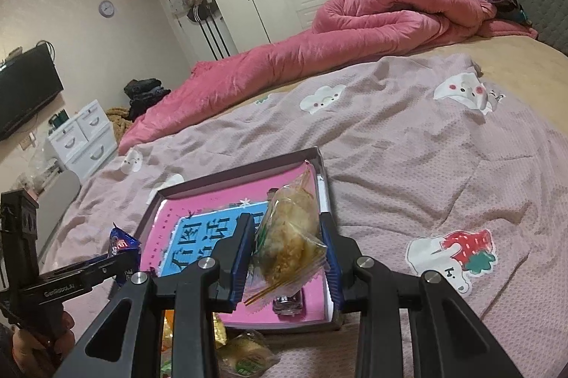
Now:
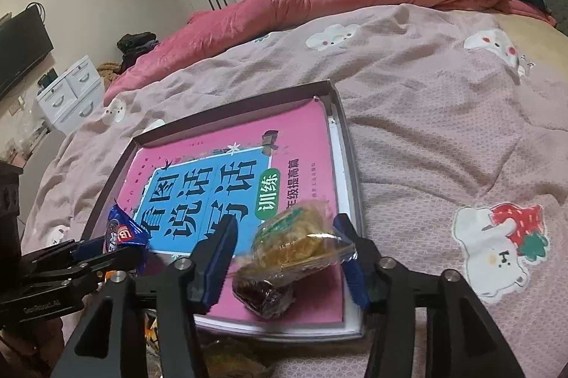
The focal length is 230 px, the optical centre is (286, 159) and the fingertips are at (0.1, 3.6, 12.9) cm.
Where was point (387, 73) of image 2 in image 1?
[362, 136]
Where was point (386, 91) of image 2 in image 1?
[361, 152]
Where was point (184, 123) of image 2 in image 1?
[202, 180]
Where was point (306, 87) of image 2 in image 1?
[298, 153]
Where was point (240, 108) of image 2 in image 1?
[248, 170]
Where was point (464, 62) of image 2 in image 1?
[431, 113]
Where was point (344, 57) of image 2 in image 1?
[329, 122]
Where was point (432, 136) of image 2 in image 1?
[393, 187]
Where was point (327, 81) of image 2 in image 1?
[315, 148]
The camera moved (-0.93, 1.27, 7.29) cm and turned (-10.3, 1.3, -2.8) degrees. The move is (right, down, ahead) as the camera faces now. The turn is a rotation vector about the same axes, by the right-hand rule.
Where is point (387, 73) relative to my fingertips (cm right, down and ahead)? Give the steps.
Match in image 1: (362, 136)
Lens distortion: too large to triangulate
Estimated depth ≈ 21.8 cm
Right of the camera ≈ 10.8 cm
Down from the camera ≈ -9.3 cm
From the fingertips = (right, down, depth) - fingertips = (10.8, -9.3, 21.8) - (0.1, 3.6, 12.9) = (10.7, -12.9, 8.9) cm
Between the fingers? no
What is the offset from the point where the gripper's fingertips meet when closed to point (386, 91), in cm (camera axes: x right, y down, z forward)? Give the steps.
Match in image 1: (361, 152)
Lens distortion: too large to triangulate
Estimated depth ≈ 20.4 cm
Right of the camera ≈ 9.9 cm
Down from the camera ≈ -6.8 cm
From the fingertips = (right, down, depth) - fingertips = (9.9, -6.8, 20.4) - (0.1, 3.6, 12.9) = (9.8, -10.4, 7.5) cm
Between the fingers? no
